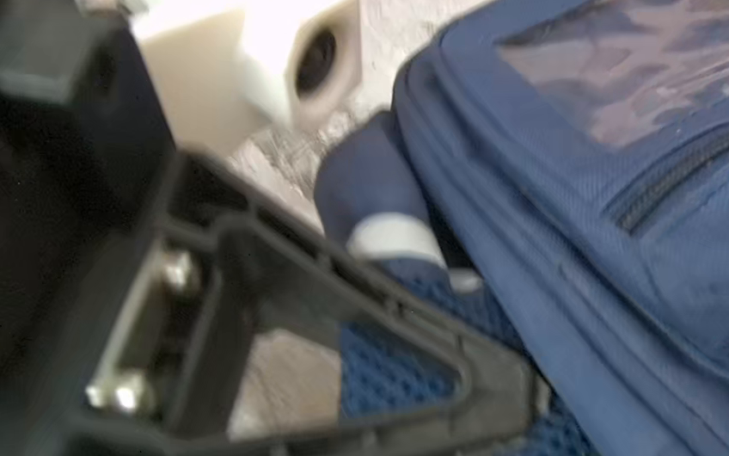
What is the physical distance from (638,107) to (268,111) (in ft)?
0.315

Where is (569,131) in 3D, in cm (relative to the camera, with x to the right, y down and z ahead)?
(5.2, -2.3, 14.3)

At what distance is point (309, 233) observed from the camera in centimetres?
11.8

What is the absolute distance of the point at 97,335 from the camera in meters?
0.098

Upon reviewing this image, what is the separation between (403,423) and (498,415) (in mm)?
18

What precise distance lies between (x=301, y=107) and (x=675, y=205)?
0.340 ft

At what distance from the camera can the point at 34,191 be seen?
0.330 ft

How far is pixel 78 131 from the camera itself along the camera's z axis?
3.81 inches

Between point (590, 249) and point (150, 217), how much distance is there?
7.6 cm

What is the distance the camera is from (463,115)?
0.525 ft

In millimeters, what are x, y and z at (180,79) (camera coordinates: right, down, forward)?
(-40, -31, 153)

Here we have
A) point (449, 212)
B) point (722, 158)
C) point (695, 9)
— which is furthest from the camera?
point (695, 9)

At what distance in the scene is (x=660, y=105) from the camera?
13.7 centimetres

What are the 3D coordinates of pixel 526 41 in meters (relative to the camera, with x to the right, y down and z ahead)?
(0.053, -0.056, 0.186)

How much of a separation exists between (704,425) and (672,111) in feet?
0.271

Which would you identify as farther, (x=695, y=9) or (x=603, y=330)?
(x=695, y=9)

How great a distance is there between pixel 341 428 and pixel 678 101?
0.364ft

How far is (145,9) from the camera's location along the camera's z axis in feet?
0.524

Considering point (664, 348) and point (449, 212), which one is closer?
point (664, 348)

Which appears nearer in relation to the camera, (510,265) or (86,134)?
(86,134)

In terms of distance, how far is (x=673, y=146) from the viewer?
0.119m

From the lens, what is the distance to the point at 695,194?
0.106m

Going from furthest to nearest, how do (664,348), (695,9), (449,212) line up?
(695,9)
(449,212)
(664,348)
